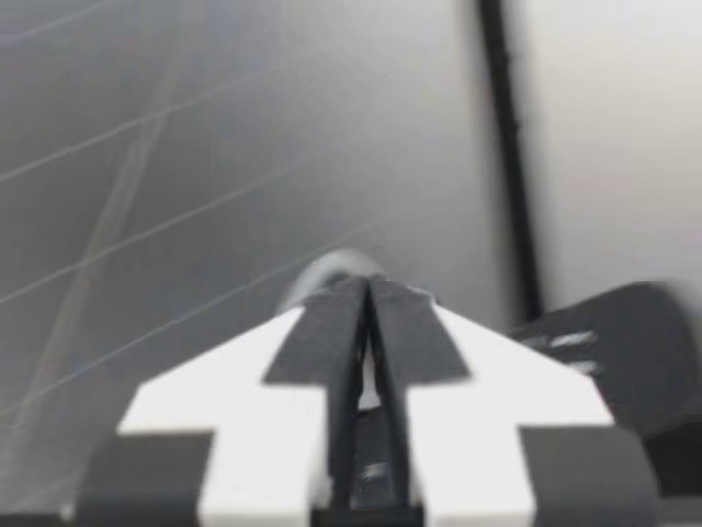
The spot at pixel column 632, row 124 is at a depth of 41.4 cm.
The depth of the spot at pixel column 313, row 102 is 33.0 cm.
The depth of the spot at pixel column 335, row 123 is 33.9 cm.
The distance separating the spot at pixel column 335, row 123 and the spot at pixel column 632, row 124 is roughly 18.8 cm.
